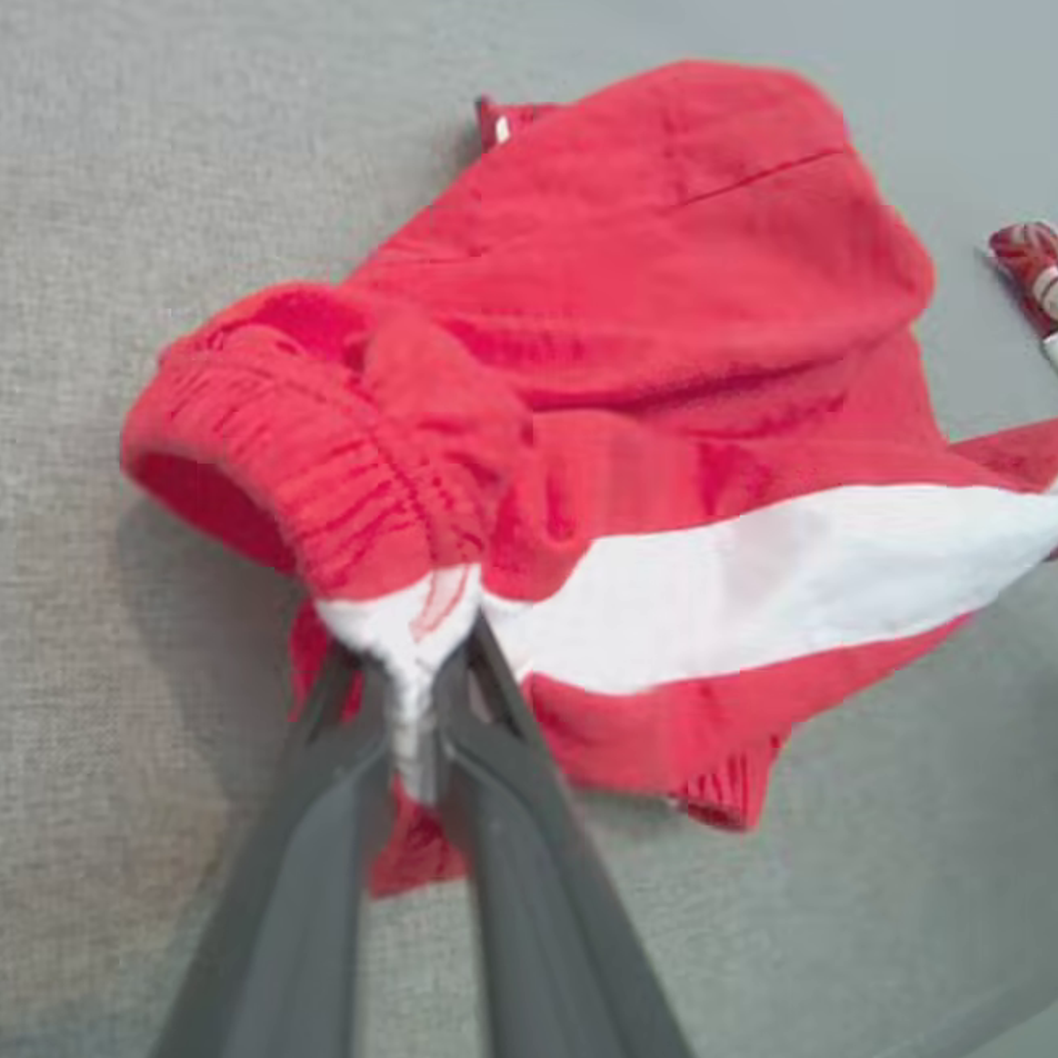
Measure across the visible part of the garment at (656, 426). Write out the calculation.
Real size ≈ 15.1 cm
Edge pixels: (473, 165), (845, 697)
Size in the image = √((845 − 473)² + (697 − 165)²) = 649 px
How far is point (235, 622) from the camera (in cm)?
15.6
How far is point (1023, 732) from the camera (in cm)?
27.4
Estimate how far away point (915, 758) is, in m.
0.241
